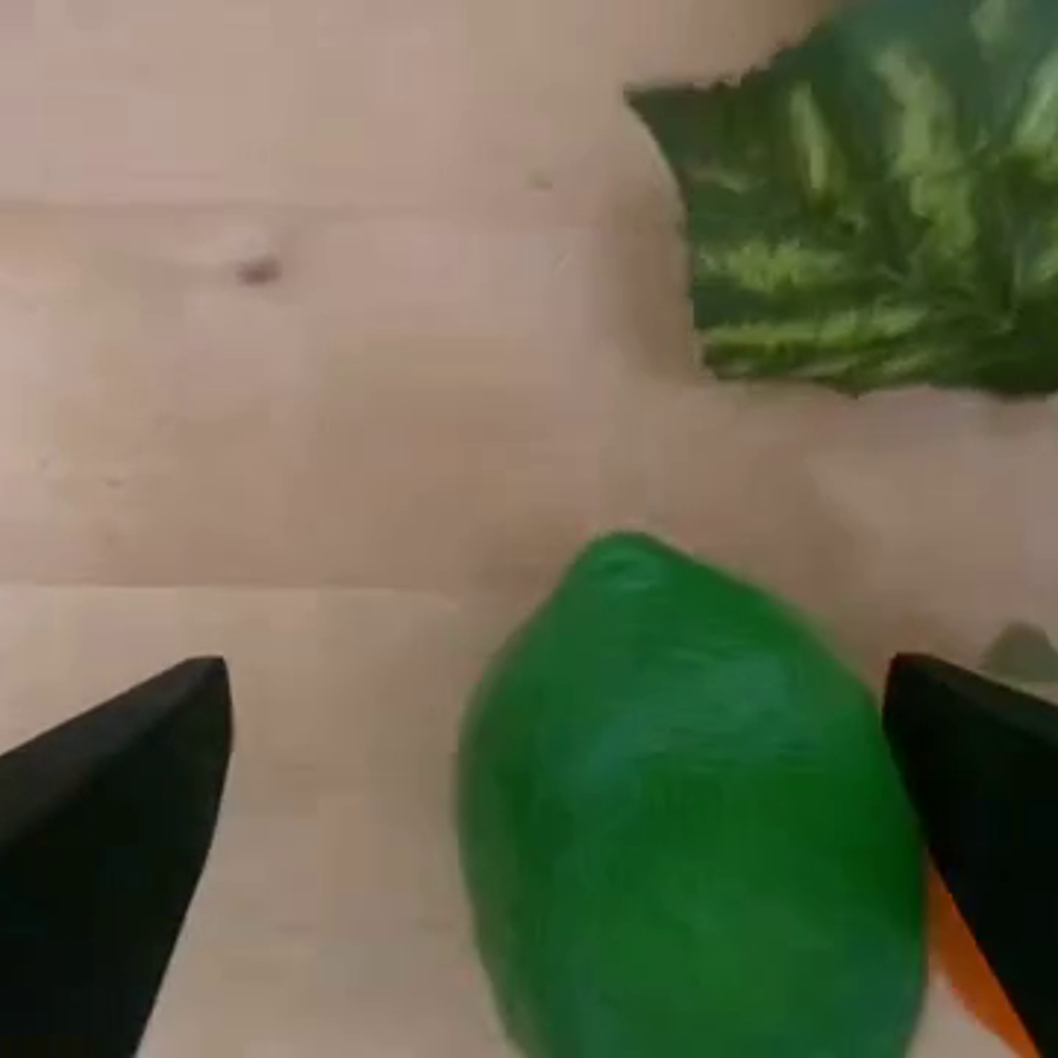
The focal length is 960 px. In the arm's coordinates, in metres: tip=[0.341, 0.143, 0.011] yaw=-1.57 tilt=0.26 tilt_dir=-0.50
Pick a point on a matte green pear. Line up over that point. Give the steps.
Matte green pear: pixel (689, 824)
Spot straight below the gripper: (554, 703)
Error right in the image ≈ 0.007 m
Error up in the image ≈ -0.004 m
Image right, in the arm's axes = (cos(yaw), sin(yaw)) = (cos(-1.57), sin(-1.57)) = (0.001, -1.000)
Image up, in the arm's axes = (-sin(yaw), cos(yaw)) = (1.000, 0.001)
Move = error right × image right + error up × image up = 0.007 × (0.001, -1.000) + (-0.004) × (1.000, 0.001) = (-0.004, -0.007) m
New position = tip + move = (0.341, 0.143) + (-0.004, -0.007) = (0.337, 0.136) m
Distance to move = √((-0.004)² + (-0.007)²) = 0.008 m
Already lined up (within 0.02 m)? 0.008 < 0.02, so yes
